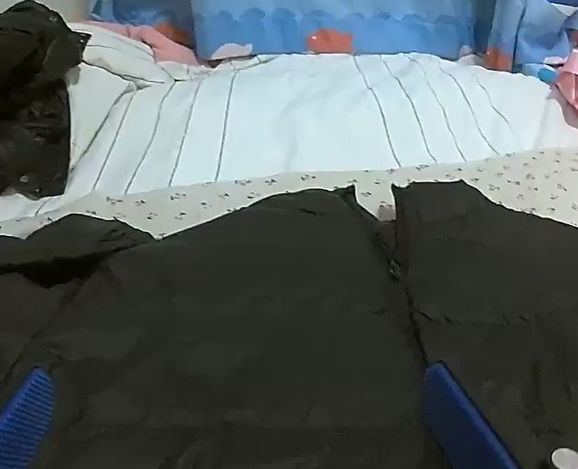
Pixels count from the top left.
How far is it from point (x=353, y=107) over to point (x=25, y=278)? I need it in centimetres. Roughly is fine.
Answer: approx. 56 centimeters
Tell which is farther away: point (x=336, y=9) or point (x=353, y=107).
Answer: point (x=336, y=9)
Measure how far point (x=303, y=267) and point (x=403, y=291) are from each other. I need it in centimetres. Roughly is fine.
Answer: approx. 8 centimeters
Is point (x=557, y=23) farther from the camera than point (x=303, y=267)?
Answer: yep
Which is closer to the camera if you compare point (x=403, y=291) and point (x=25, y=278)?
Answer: point (x=25, y=278)
